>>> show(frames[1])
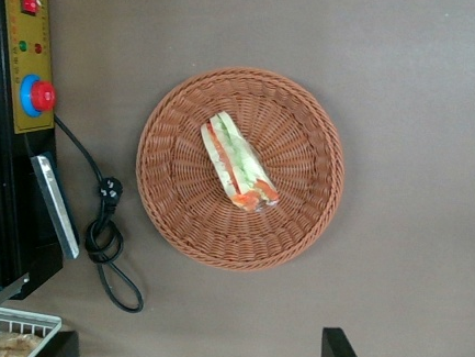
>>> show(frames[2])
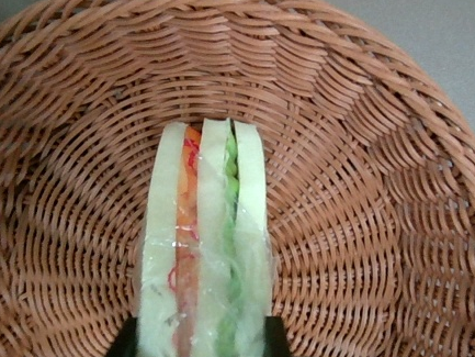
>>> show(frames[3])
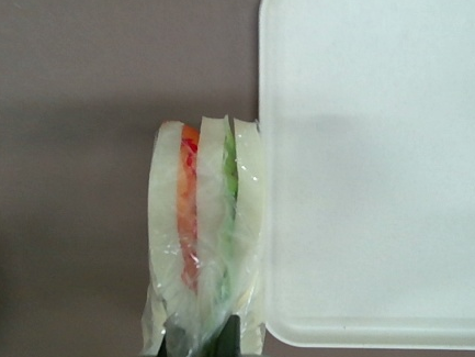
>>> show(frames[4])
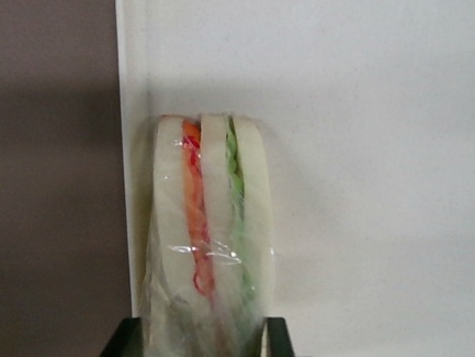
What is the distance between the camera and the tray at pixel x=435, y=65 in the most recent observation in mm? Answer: About 202 mm.
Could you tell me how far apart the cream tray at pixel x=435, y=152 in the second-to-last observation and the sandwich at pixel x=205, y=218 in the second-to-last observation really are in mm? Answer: About 196 mm.
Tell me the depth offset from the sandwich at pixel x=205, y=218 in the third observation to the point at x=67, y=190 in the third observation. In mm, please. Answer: About 158 mm.
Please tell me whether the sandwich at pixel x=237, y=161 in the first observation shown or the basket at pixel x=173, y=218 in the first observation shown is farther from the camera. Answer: The basket.
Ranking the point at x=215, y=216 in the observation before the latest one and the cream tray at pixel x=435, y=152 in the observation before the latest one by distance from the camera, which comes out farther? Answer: The cream tray at pixel x=435, y=152 in the observation before the latest one.
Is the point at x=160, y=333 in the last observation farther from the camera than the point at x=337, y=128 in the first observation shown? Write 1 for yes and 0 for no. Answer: 0
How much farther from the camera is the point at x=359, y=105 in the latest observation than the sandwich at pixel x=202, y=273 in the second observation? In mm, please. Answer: 48 mm.
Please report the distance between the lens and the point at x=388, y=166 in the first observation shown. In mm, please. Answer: About 630 mm.
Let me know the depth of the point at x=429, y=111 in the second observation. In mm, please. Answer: About 171 mm.
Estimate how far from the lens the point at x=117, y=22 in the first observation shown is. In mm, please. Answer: About 631 mm.
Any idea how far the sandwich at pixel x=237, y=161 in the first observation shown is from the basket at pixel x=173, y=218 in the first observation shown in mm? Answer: About 155 mm.
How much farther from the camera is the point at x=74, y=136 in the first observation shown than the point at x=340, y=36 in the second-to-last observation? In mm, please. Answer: 402 mm.
